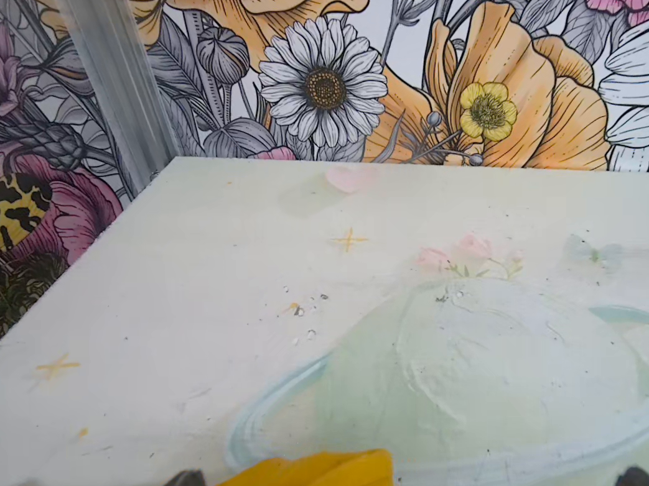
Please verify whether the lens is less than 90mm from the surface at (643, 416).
Nope
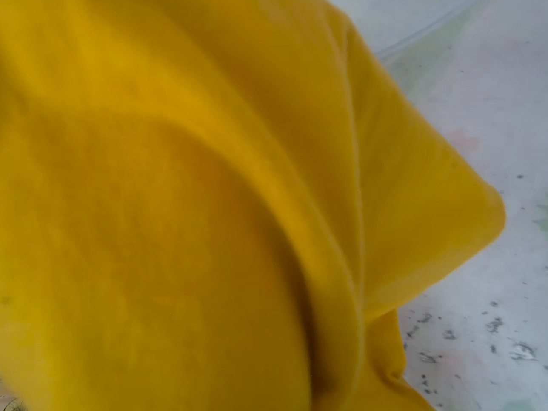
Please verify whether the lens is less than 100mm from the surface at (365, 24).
Nope
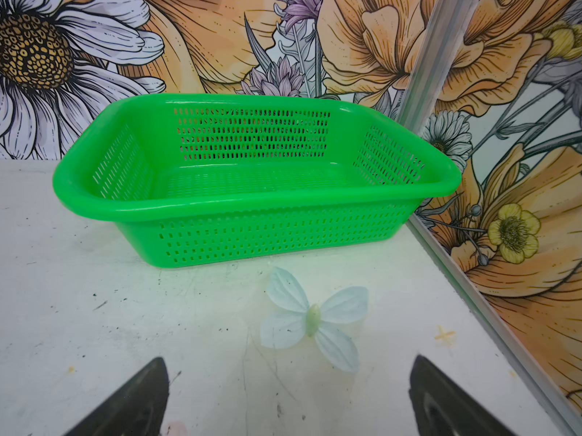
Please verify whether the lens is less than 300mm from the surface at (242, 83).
Nope
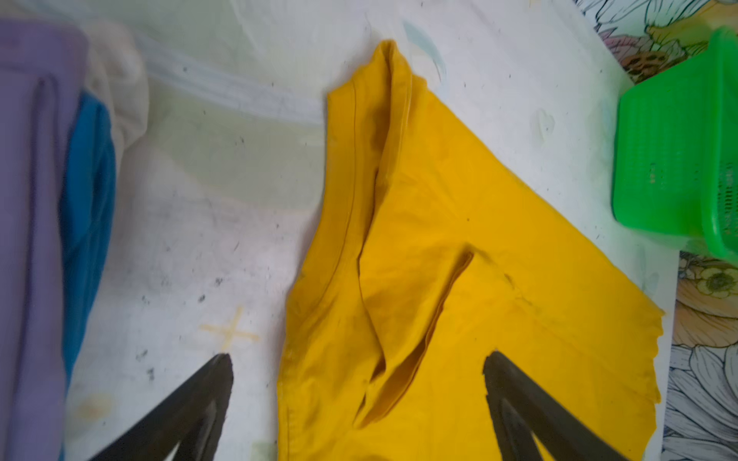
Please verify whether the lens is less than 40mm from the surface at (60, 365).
Nope
